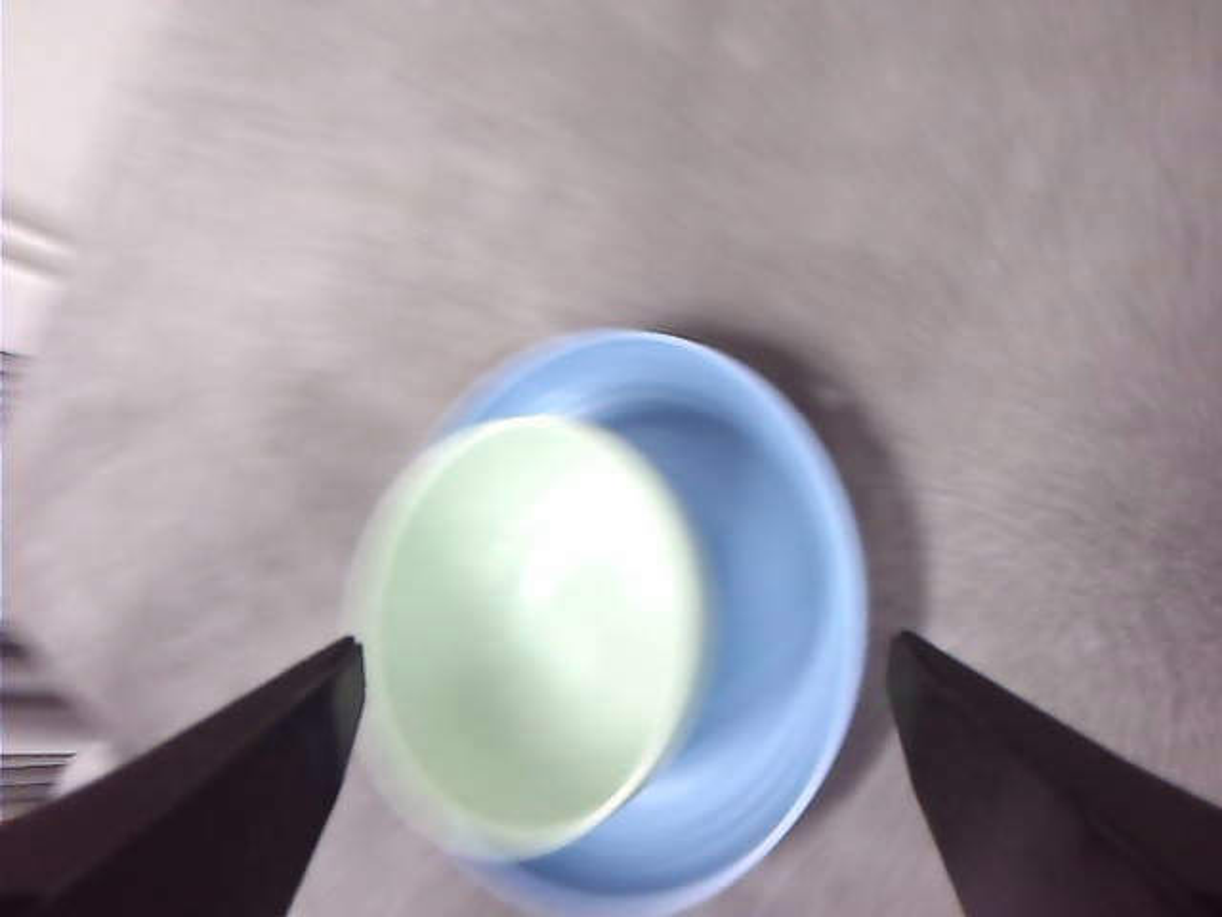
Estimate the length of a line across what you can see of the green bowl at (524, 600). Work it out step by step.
Actual size ≈ 13.1 cm
Edges: (503, 420), (559, 844)
Apparent size = √((559 - 503)² + (844 - 420)²) = 428 px
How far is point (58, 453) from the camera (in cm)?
57.6
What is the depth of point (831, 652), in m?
0.27
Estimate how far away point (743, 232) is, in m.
0.33
